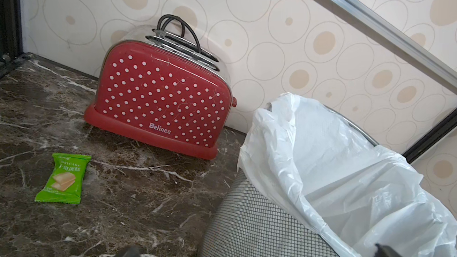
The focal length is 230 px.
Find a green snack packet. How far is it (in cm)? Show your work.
Location: (62, 189)
Edges: (57, 201), (69, 154)
Apparent span = √((69 - 57)² + (201 - 154)²) = 49 px
Real span ≈ 7.5 cm
Depth = focal length · real span / apparent span = 230 · 7.5 / 49 = 35.2 cm
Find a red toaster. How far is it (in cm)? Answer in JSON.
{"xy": [164, 102], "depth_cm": 46.1}
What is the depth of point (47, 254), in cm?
31.1
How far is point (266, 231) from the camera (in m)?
0.245
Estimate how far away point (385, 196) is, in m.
0.344
